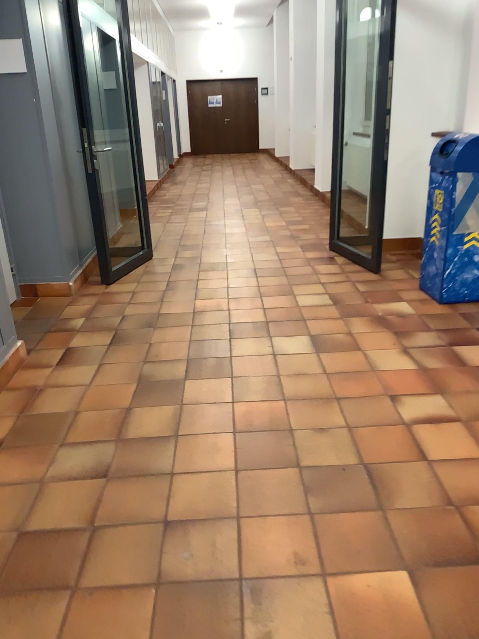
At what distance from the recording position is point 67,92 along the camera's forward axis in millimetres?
3838

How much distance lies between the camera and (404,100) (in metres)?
4.55

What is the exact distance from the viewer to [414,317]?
3.40 m

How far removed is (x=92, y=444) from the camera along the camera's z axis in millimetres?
2246

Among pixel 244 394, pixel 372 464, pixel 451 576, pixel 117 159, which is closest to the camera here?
pixel 451 576

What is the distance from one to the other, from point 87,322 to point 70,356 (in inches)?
21.2

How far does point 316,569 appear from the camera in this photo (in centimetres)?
159

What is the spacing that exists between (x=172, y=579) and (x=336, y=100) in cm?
422

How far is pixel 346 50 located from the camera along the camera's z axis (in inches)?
182

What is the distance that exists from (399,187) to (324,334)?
7.39 ft

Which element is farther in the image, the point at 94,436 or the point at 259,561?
the point at 94,436

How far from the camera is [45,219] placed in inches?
155

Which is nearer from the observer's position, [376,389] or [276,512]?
[276,512]

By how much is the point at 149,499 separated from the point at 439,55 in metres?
4.27

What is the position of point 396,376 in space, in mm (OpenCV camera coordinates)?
(802, 327, 2688)

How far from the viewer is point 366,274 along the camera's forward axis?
4246 millimetres

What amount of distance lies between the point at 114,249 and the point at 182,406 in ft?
7.84

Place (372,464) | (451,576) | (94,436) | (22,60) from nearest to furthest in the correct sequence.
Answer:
1. (451,576)
2. (372,464)
3. (94,436)
4. (22,60)

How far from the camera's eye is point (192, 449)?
2189 millimetres

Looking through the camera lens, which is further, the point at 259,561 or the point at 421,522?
the point at 421,522

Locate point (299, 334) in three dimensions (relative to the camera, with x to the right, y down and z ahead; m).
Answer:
(0.37, 0.13, 3.23)

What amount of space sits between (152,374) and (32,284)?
1864 millimetres

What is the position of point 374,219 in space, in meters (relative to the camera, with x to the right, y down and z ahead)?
(1.12, -0.77, 4.38)
